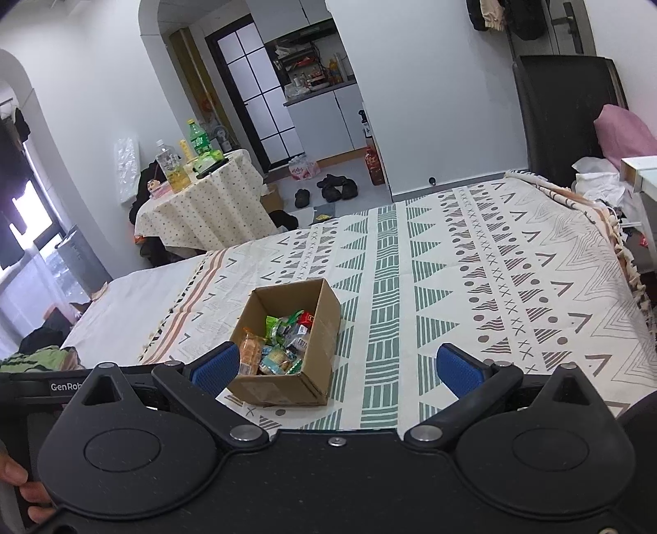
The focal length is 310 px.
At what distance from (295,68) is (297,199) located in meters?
1.656

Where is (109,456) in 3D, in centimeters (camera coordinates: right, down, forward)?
(-4.4, 3.6, 3.8)

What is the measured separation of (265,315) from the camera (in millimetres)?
601

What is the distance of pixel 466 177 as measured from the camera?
1.708m

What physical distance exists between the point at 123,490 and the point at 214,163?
1267 mm

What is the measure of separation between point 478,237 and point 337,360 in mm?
405

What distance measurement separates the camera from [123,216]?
1640 millimetres

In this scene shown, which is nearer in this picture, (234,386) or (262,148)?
(234,386)

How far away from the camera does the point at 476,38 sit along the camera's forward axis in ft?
3.839

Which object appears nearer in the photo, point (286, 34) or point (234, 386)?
point (234, 386)

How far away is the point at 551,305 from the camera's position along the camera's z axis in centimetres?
41.1

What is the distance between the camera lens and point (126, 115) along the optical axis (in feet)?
5.041

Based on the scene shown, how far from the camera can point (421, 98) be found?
4.798ft

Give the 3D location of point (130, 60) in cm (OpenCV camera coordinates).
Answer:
(-135.8, -138.0, 131.3)

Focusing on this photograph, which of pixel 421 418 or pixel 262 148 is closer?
pixel 421 418

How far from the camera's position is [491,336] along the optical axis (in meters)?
0.424

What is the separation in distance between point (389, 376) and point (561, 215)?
48.5cm

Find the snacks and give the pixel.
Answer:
[279, 341]
